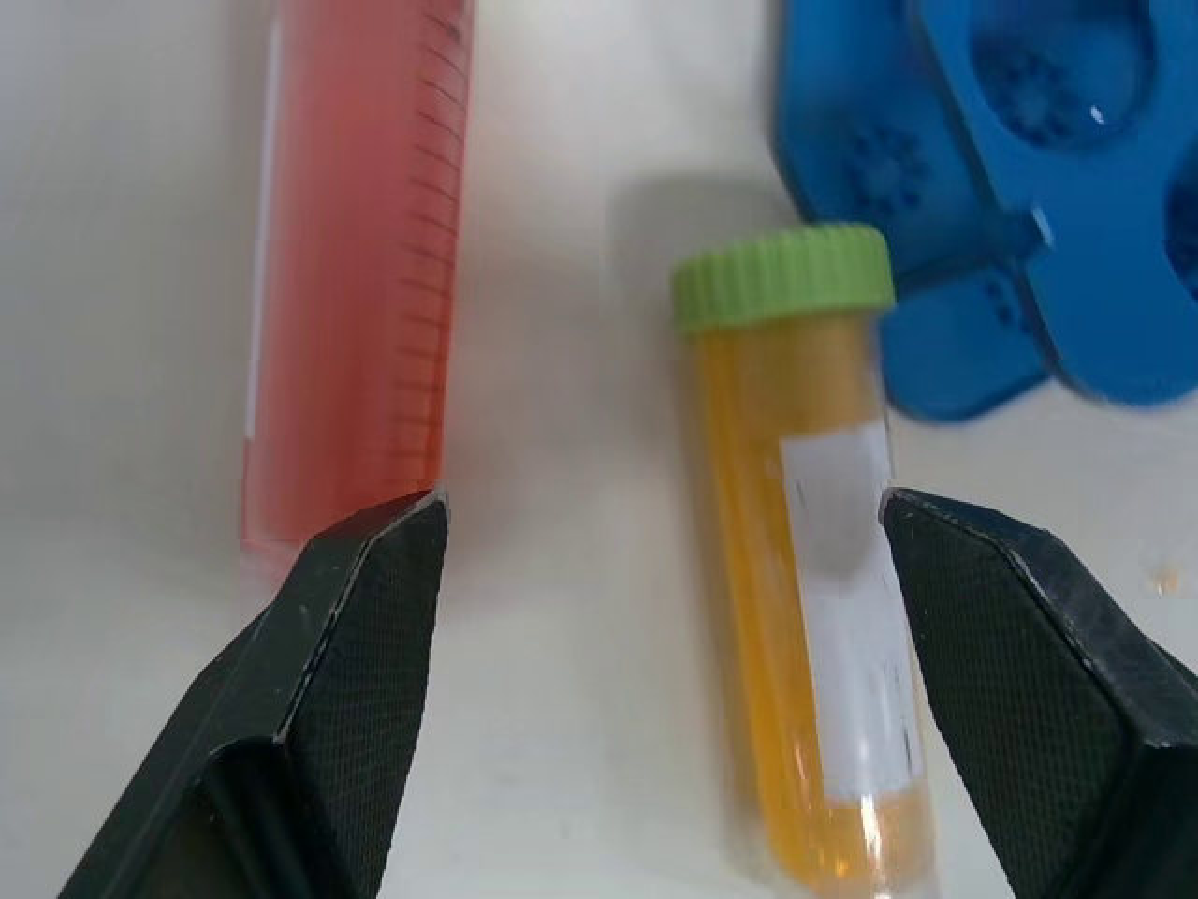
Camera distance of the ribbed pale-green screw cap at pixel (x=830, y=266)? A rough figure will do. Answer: 11 cm
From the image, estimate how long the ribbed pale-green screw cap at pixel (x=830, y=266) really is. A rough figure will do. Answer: 3 cm
